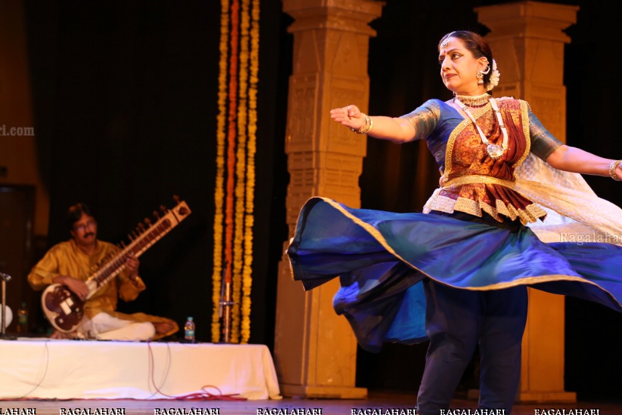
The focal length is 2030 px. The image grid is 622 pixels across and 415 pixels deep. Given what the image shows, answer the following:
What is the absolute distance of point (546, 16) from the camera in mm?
13521

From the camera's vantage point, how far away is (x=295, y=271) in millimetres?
6466

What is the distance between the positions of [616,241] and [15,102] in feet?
26.6

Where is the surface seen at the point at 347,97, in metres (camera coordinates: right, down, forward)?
(0.24, -0.73, 13.55)

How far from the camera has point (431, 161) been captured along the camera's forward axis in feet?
47.6

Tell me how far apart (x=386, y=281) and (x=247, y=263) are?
7.74 metres

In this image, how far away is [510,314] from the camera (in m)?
6.47

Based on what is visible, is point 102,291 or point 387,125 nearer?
point 387,125

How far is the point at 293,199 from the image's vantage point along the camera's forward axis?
13.7m

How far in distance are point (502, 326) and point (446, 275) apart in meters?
0.49

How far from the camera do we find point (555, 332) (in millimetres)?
13647

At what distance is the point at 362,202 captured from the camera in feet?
49.7

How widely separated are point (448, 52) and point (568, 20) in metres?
7.05

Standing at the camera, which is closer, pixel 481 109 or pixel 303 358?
pixel 481 109

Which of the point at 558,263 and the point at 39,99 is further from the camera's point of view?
the point at 39,99

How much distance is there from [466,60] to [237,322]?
7.66 m

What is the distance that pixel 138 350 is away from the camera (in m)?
11.8

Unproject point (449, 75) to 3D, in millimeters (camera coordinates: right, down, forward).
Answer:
(465, -443, 6810)

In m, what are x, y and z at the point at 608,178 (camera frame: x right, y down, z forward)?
(2.05, -0.20, 14.00)

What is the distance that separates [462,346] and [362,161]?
8.60m

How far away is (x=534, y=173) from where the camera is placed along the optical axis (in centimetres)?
710

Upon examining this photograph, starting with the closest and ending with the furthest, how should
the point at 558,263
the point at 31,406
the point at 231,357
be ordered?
the point at 558,263
the point at 31,406
the point at 231,357

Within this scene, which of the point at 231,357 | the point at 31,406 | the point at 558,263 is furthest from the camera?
the point at 231,357
